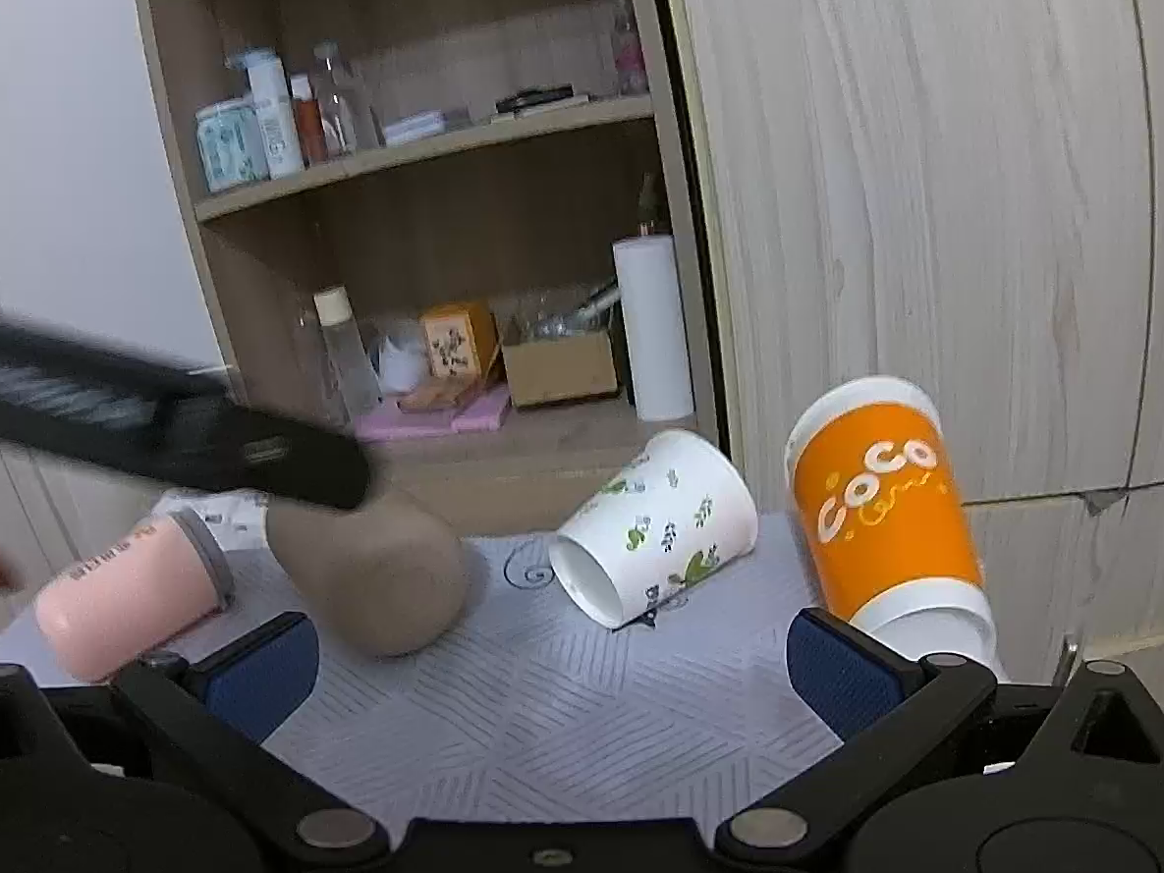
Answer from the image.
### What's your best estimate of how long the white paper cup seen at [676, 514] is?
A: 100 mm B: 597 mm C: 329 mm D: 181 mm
A

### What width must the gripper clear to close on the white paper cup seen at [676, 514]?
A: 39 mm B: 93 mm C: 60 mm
C

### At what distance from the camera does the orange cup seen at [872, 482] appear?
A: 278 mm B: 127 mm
A

